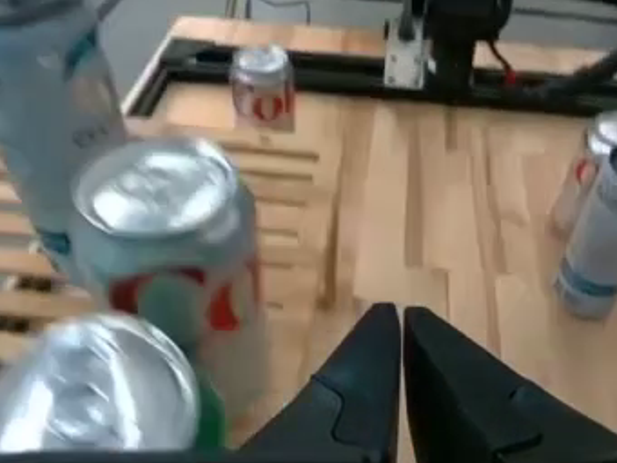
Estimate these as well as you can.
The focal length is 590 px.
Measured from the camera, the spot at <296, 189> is 384 mm away.
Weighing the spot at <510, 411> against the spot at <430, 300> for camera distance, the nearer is the spot at <510, 411>.
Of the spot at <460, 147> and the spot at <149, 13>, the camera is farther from the spot at <149, 13>.
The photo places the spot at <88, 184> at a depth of 204 mm.
